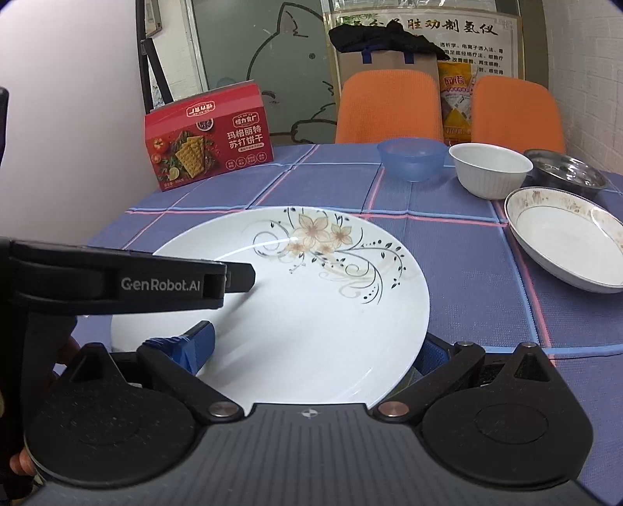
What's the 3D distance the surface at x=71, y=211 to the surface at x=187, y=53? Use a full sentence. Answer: distance from the surface at x=71, y=211 to the surface at x=187, y=53 is roughly 1.549 meters
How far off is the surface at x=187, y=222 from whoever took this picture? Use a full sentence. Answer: The distance from the camera to the surface at x=187, y=222 is 0.369 meters.
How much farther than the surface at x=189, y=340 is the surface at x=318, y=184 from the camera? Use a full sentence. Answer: The extra depth of the surface at x=318, y=184 over the surface at x=189, y=340 is 0.297 meters.
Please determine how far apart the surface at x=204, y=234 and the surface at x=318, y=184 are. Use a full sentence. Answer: distance from the surface at x=204, y=234 to the surface at x=318, y=184 is roughly 0.240 meters
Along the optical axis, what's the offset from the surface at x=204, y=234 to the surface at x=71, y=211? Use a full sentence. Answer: Behind the surface at x=204, y=234, at a greater camera distance, sits the surface at x=71, y=211, by 0.288 meters.
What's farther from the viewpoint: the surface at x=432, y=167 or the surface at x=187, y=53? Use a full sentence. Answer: Of the surface at x=432, y=167 and the surface at x=187, y=53, the camera is farther from the surface at x=187, y=53.
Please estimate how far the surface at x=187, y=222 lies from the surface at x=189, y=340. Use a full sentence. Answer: Measured point to point, the surface at x=187, y=222 and the surface at x=189, y=340 are 0.300 meters apart.
